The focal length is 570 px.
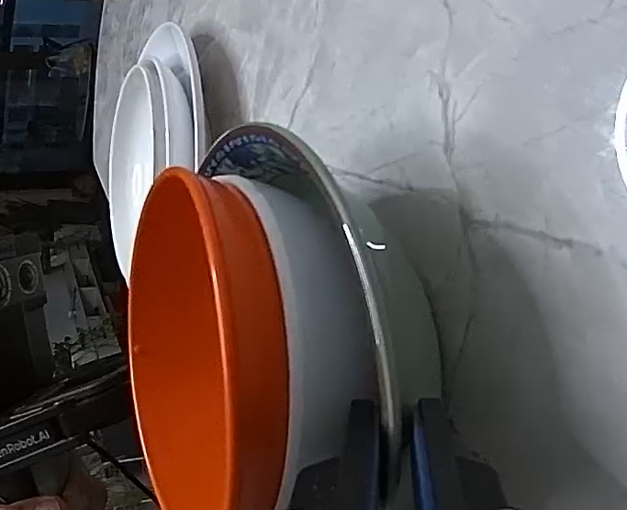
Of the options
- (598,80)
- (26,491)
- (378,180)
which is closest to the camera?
(598,80)

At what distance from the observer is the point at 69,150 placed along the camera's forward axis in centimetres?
430.9

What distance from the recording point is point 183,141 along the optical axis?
0.301 metres

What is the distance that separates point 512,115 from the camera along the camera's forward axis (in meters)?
0.139

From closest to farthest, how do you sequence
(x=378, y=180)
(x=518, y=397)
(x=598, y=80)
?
(x=598, y=80)
(x=518, y=397)
(x=378, y=180)

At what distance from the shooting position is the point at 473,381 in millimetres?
156

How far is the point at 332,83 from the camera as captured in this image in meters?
0.215

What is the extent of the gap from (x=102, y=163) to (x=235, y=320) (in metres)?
0.650

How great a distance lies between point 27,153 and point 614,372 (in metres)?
4.901

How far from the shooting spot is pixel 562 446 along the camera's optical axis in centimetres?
12.8

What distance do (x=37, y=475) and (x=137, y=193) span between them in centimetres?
23.8

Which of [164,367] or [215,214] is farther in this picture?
[164,367]

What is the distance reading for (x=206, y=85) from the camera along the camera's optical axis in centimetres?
34.6

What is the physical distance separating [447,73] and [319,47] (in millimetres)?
80

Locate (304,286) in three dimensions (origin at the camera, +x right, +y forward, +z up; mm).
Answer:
(-2, 126, -7)

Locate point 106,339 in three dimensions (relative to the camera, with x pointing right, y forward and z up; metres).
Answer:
(-1.404, 3.576, -0.552)

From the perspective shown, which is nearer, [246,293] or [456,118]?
[246,293]

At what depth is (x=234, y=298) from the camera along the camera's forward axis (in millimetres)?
121

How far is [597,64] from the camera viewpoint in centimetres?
11.5

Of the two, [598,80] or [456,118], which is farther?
[456,118]

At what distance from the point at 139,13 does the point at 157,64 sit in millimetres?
257

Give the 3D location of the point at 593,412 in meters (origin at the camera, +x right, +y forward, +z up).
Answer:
(0.067, 0.120, -0.038)

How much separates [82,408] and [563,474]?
0.582 feet
